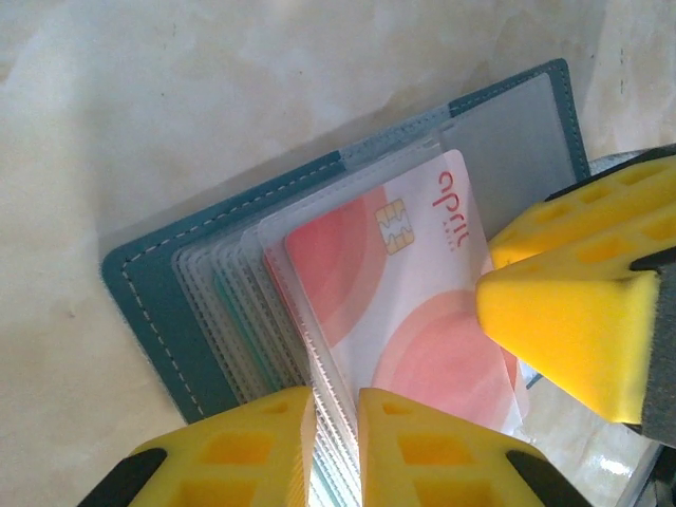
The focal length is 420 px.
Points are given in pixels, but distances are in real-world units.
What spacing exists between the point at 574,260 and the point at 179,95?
0.296 ft

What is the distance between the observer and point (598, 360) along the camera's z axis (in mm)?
82

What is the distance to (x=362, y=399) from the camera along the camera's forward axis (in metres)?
0.085

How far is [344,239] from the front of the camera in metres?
0.090

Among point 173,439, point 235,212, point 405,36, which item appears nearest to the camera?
point 173,439

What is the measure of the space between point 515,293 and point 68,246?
9.3cm

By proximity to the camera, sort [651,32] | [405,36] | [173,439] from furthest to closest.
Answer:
[651,32] → [405,36] → [173,439]

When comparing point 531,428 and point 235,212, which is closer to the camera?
point 235,212

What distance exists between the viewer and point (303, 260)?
0.086 meters

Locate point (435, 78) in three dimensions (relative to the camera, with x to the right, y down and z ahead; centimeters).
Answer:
(3.2, -5.4, 12.6)

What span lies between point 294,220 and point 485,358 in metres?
0.067

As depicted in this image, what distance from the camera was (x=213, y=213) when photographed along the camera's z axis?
8.7 centimetres

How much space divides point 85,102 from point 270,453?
0.225 feet

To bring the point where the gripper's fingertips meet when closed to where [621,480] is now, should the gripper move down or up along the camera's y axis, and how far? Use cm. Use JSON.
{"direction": "down", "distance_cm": 9.2}

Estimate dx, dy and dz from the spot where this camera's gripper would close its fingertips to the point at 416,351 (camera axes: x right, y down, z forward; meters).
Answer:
(0.020, -0.011, 0.008)

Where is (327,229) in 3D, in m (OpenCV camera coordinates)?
(-0.001, -0.006, 0.088)

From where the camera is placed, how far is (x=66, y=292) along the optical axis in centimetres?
7.4

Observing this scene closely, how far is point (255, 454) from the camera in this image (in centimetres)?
7.2

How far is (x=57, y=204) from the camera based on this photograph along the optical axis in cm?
7.2

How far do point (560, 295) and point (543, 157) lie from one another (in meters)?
0.070

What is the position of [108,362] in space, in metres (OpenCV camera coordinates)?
(-0.042, 0.020, 0.078)

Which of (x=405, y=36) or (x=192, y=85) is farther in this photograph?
(x=405, y=36)

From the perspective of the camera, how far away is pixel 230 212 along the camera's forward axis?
3.47 inches

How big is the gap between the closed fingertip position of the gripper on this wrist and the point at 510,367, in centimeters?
5.7

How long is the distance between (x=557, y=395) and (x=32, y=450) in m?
0.190

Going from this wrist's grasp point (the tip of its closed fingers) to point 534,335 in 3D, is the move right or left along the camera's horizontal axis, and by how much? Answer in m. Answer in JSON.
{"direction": "right", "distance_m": 0.046}

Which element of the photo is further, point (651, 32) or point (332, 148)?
point (651, 32)
